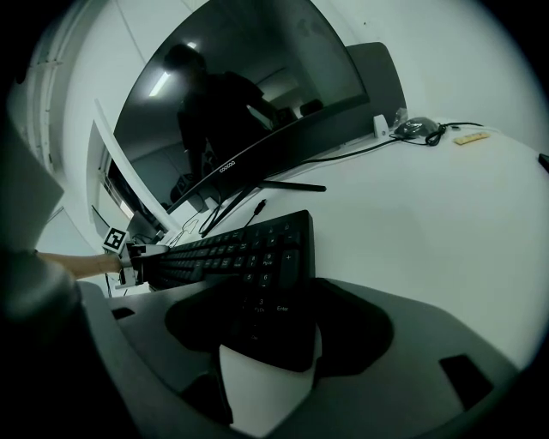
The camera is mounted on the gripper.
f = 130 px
Operator: Could you tell me how far apart the spot at pixel (169, 196) and the spot at pixel (258, 217) really are in millimeters? A rough figure will do. Just the number.
Robot: 310
Operator: Depth-wise, which is further back, the spot at pixel (169, 196) or the spot at pixel (258, 217)?
Robot: spot at pixel (169, 196)
Operator: Need the closer of the spot at pixel (373, 213) and the spot at pixel (294, 204) to the camera.
Robot: spot at pixel (373, 213)
Operator: what is distance between the spot at pixel (277, 129) and the spot at pixel (389, 154)
Report lengths in millimeters. A rough figure will do. Just the number.
Robot: 222
Operator: In this picture, how far from the camera is the spot at pixel (389, 154) in millimeters? A rough figure will do. Just the number.
Robot: 188
Operator: Is the gap between the camera and the spot at pixel (277, 129) smaller than 500 millimeters?
Robot: Yes
Operator: i need the depth for the spot at pixel (325, 112)
Report lengths in millimeters. A rough figure will do. Just the number.
Robot: 185
